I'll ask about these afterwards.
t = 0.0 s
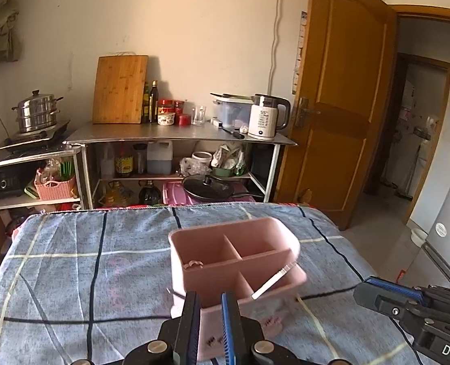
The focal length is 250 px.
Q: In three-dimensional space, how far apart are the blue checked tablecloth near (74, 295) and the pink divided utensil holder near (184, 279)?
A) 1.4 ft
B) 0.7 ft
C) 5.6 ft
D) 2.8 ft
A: B
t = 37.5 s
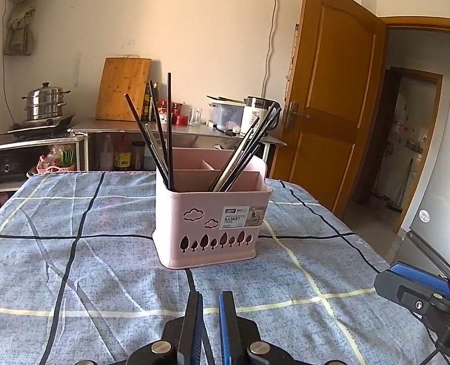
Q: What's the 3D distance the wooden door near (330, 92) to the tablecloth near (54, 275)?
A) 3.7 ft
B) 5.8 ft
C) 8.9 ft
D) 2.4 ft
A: B
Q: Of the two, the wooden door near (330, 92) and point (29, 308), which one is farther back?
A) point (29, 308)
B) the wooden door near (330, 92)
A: B
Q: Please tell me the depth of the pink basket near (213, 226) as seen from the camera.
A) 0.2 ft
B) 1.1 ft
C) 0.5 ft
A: B
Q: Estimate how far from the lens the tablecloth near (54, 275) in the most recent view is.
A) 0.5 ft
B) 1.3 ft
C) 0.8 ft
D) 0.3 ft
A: C
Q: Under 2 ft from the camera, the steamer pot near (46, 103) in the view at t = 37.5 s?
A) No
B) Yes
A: A
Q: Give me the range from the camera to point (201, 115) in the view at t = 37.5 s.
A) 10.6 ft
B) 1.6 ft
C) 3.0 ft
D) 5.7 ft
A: D
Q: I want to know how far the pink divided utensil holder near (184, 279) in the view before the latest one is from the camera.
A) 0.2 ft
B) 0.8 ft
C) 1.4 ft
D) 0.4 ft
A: B
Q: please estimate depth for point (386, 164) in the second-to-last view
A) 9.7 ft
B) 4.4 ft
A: A
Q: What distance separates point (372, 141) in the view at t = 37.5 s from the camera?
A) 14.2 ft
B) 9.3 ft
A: B
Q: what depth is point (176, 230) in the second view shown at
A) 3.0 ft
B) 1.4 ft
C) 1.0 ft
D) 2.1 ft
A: C
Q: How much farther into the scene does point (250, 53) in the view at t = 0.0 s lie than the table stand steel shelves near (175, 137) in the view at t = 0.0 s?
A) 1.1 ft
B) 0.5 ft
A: A
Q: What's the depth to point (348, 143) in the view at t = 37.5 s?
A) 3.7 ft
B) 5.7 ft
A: B
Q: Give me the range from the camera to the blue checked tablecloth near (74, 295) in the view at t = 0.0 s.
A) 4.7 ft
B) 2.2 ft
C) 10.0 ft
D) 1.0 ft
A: D
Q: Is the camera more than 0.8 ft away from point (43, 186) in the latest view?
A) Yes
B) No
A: A
